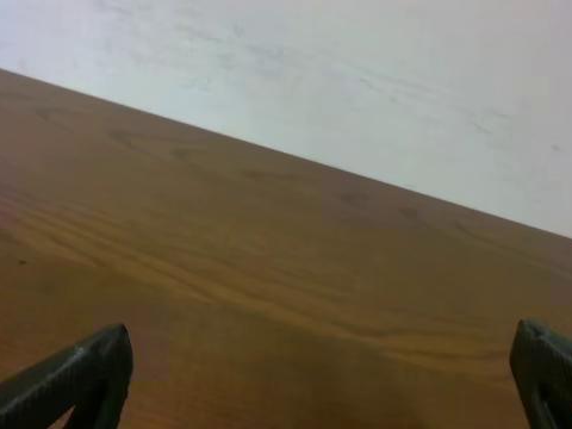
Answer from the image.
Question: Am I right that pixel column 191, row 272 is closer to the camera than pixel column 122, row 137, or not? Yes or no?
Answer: Yes

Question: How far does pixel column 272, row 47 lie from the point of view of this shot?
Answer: 54.4 cm

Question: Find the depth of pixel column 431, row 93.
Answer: 52.1 cm

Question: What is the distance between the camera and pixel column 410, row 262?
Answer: 43.5 cm

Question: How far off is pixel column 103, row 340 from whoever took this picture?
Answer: 8.9 cm

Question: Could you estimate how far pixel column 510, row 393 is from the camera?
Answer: 30.8 cm

